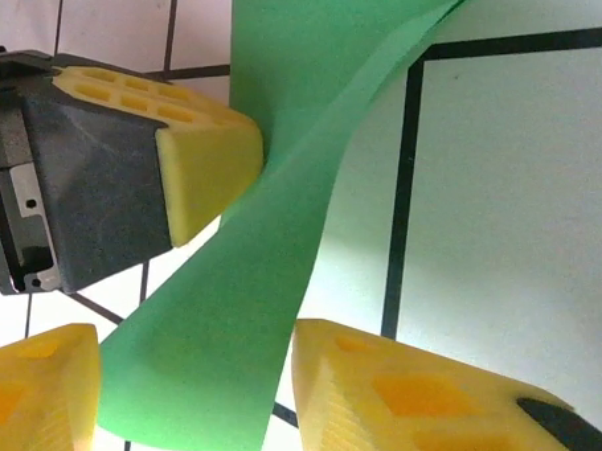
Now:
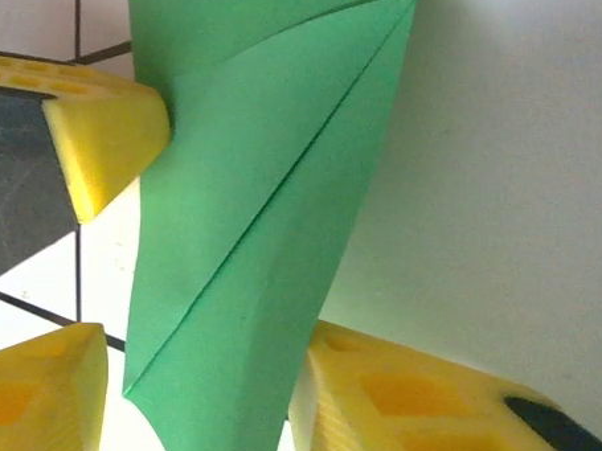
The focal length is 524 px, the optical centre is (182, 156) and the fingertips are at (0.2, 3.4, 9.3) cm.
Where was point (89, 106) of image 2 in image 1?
[197, 137]
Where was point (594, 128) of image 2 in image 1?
out of view
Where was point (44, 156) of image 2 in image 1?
[149, 181]
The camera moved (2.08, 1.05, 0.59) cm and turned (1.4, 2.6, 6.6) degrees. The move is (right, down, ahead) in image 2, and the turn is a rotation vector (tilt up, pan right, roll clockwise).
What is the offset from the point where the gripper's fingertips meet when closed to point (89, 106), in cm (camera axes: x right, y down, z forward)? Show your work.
In image 1: (197, 137)
Lens distortion: small
Corrected for the turn = (197, 137) rotated by (-1.4, -2.6, -6.6) degrees = (172, 150)
Shift in x = 172 - 89 = 83 px
Pixels from centre = 172 - 182 = -10 px
Depth = (focal length × move right - pixels from centre × move ahead) / shift = (524 × 2.08 - (-10) × 0.59) / 83 = (1089.92 - (-5.9)) / 83 = 1095.82 / 83 = 13.2 cm
Right of the camera = (x - centre x) × depth / focal length = (89 - 182) × 13.2 / 524 = -2.3 cm
Down from the camera = (y - centre y) × depth / focal length = (106 - 156) × 13.2 / 524 = -1.3 cm
From the fingertips = (right, down, depth) - fingertips = (-2.3, -1.3, 13.2) - (0.2, 3.4, 9.3) = (-2.5, -4.7, 3.9) cm
Between the fingers? no
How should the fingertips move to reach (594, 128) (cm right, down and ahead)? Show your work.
In image 1: out of view, so can't triangulate
Depth ≈ 8.2 cm
Right of the camera = (x - centre x) × depth / focal length = (594 - 182) × 8.2 / 524 = 6.4 cm
Down from the camera = (y - centre y) × depth / focal length = (128 - 156) × 8.2 / 524 = -0.4 cm
From the fingertips = (right, down, depth) - fingertips = (6.4, -0.4, 8.2) - (0.2, 3.4, 9.3) = (6.2, -3.8, -1.1) cm
Between the fingers? no
